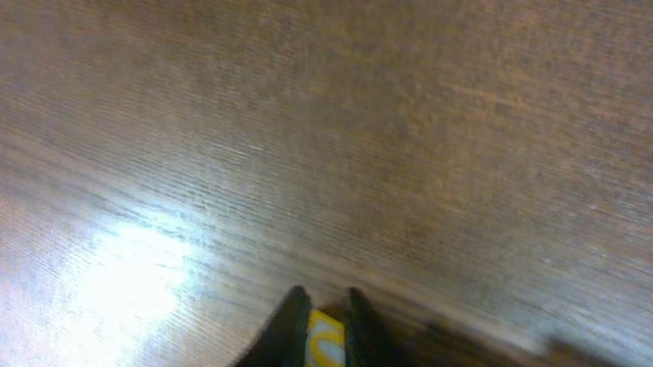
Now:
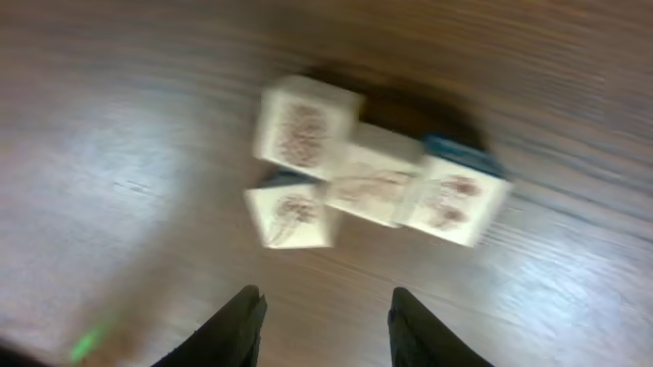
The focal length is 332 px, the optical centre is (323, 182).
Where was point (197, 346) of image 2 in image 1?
on the gripper
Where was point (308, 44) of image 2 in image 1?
[451, 307]
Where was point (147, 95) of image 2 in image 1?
[223, 310]
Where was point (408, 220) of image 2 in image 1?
out of view
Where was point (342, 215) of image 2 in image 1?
out of view
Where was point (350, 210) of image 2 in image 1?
out of view
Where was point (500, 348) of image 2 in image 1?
out of view
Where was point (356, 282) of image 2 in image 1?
out of view
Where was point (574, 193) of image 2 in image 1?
out of view
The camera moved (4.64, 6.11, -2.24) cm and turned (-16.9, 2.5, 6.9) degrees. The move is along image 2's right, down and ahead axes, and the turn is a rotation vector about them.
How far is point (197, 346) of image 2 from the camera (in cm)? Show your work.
Match in image 1: it moves with the camera, so can't triangulate
Estimated depth ≈ 6.1 cm
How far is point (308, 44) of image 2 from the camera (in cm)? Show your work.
Match in image 1: (451, 307)
Lens distortion: small
Without the rotation = (451, 307) rotated by (16.9, -2.5, -6.9) degrees = (435, 189)
Disparity in y = 189 - 44 = 145 px
Pixels from centre = 189 - 182 = 7 px
Depth = (focal length · move down - pixels from centre · move ahead) / disparity = (332 · 6.11 - 7 · (-2.24)) / 145 = (2028.52 - (-15.68)) / 145 = 2044.2 / 145 = 14.1 cm
